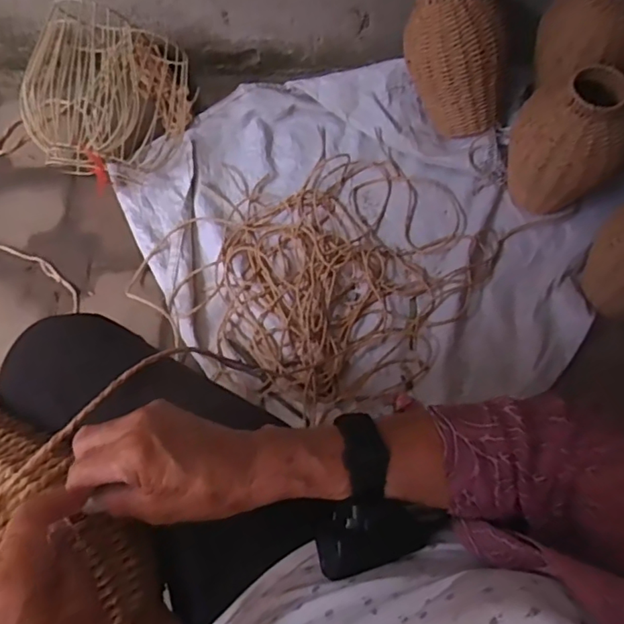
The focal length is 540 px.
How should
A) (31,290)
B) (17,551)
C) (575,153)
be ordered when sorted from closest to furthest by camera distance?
(17,551) < (575,153) < (31,290)

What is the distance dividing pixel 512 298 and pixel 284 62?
0.67 meters

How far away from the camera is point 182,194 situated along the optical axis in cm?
106.3

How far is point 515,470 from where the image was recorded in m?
0.34

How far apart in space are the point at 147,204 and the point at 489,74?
681mm

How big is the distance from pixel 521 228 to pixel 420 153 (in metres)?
0.25

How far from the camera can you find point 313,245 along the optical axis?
100.3 cm

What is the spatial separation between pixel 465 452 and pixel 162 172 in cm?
90.5

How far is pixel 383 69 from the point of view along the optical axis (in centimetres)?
108.6

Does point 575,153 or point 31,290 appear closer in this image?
point 575,153

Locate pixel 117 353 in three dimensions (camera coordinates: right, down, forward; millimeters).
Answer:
(-173, 37, 478)

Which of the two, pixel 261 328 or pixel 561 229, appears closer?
pixel 261 328

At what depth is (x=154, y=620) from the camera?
0.37m

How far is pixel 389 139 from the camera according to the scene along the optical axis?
3.607 feet

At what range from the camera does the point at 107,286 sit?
3.247 ft

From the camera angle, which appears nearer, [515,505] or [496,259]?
[515,505]

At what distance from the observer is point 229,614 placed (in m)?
0.36

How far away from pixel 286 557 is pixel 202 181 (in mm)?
836

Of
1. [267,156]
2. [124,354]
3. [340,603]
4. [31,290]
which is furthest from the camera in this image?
[267,156]

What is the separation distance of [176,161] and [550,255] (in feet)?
2.46

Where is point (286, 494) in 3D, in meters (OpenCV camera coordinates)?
(-0.016, 0.113, 0.336)

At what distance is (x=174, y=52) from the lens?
99.6 cm

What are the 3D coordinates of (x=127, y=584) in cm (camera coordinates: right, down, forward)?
(-12.4, 18.2, 36.2)
